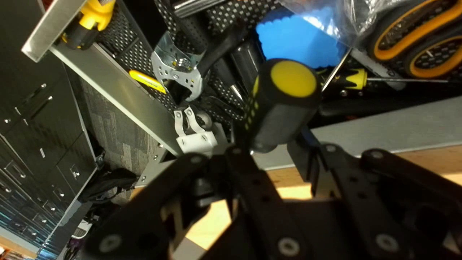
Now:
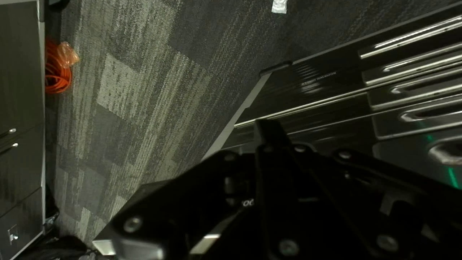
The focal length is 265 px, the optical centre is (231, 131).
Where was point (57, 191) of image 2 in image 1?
[97, 133]
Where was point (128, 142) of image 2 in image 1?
hidden
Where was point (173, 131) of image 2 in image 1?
hidden
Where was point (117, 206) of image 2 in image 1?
[149, 137]
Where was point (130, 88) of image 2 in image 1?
hidden
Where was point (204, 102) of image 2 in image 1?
hidden
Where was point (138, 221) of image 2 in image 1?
on the gripper
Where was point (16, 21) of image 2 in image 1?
out of view
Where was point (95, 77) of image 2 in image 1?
hidden
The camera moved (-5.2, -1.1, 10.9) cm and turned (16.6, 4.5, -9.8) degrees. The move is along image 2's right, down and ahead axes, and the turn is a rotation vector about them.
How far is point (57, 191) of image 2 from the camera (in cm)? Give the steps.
Same point in image 1: (97, 133)
Lens distortion: small
Corrected for the turn = (97, 133) rotated by (-16.6, -4.5, 9.8) degrees = (60, 186)
Parallax in y = 186 - 191 = -5 px, too small to triangulate
Depth by eye ≈ 200.7 cm
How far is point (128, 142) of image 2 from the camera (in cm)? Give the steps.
Same point in image 1: hidden, so can't triangulate
Depth by eye ≈ 153.6 cm
